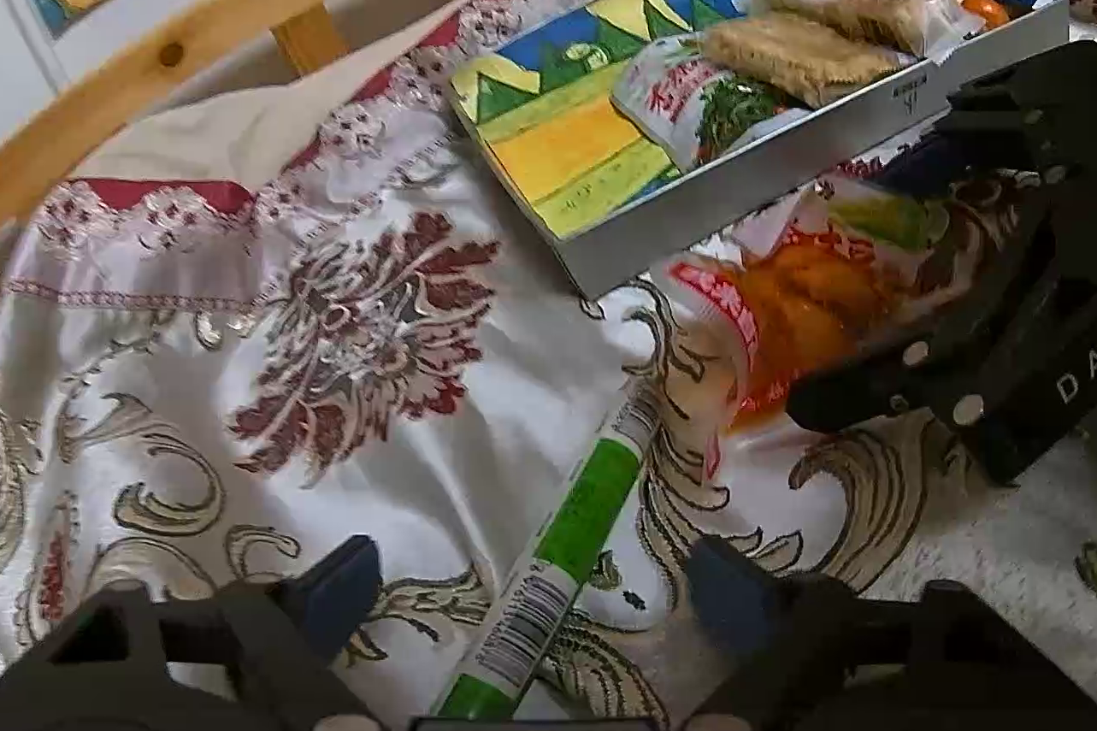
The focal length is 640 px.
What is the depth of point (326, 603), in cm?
11.3
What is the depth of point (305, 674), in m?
0.069
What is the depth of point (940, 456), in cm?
13.5
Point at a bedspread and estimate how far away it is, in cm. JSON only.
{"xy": [203, 384], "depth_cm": 31.4}
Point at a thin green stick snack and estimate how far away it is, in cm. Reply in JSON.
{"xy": [492, 677], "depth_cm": 13.8}
